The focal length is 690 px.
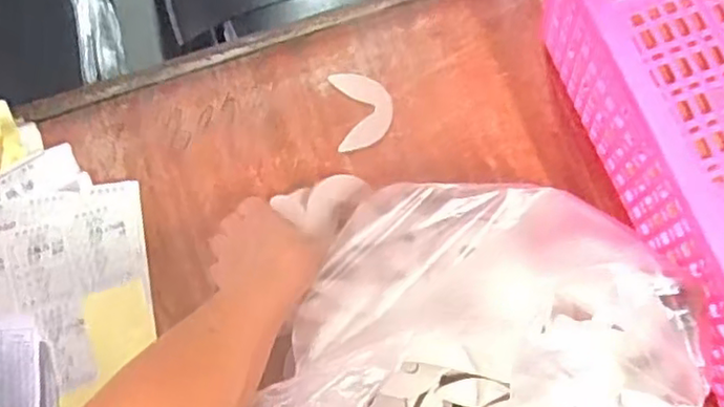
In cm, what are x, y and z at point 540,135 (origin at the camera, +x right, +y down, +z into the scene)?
(15.3, -5.7, 60.1)

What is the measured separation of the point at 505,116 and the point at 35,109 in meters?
0.41

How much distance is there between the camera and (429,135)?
605mm

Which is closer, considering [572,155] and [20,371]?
[20,371]

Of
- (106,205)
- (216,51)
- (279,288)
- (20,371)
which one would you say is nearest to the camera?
(279,288)

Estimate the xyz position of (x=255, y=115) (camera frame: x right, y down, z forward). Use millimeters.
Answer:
(-93, -76, 608)

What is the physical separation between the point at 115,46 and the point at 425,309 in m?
0.88

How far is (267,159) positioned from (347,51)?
0.12 meters

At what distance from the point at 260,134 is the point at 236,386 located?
290 millimetres

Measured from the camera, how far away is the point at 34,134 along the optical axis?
1.943 ft

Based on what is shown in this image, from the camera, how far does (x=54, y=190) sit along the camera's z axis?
0.57 meters

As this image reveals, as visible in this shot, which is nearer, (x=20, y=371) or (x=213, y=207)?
(x=20, y=371)

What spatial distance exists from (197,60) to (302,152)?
0.13 m

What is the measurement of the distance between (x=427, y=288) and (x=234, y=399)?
175mm

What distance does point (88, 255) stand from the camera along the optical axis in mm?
553

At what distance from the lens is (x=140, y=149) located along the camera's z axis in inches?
23.46

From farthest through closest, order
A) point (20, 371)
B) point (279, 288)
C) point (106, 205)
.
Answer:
point (106, 205) > point (20, 371) > point (279, 288)

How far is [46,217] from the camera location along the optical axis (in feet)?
1.83

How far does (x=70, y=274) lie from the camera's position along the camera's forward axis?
0.55 m

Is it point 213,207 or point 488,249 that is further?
point 213,207

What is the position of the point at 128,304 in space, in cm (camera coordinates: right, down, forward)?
(-18.4, 8.0, 53.6)

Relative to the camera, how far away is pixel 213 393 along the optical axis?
33.7 cm

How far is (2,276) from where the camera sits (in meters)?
0.55
